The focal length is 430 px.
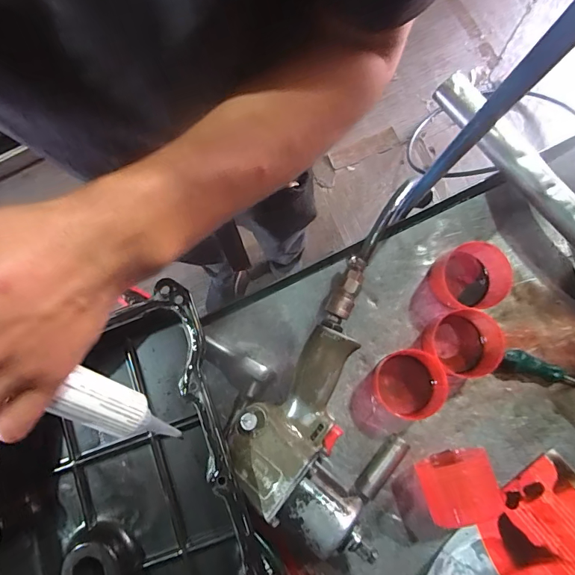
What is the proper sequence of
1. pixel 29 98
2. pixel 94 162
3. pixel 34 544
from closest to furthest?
pixel 29 98 → pixel 94 162 → pixel 34 544

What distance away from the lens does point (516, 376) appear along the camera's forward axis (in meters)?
0.44

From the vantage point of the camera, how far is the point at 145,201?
22.7cm

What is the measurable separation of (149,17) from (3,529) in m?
0.45

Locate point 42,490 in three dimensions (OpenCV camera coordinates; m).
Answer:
(-0.249, 0.207, 0.432)

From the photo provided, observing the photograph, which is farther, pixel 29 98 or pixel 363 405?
pixel 363 405

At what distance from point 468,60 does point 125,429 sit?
1612 mm

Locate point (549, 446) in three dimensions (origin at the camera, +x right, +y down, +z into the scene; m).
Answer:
(0.261, 0.159, 0.424)

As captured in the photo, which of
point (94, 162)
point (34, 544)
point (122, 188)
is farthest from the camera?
point (34, 544)

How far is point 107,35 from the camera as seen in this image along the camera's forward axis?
0.21m

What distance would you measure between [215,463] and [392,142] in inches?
49.36

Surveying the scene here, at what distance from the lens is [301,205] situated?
2.162ft

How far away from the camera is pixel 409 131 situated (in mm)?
1374

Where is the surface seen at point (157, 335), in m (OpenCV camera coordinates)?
(-0.136, 0.051, 0.448)

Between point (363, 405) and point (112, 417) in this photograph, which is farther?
point (363, 405)

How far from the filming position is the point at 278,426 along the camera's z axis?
0.40m

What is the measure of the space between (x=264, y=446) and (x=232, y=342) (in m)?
0.12

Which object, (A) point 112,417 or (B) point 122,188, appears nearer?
(B) point 122,188

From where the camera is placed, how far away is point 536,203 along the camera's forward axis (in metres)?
0.43

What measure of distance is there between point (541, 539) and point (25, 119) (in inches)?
22.19

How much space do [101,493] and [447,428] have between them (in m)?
0.35

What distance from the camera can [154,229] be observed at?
0.763 ft

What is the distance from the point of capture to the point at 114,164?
339 millimetres
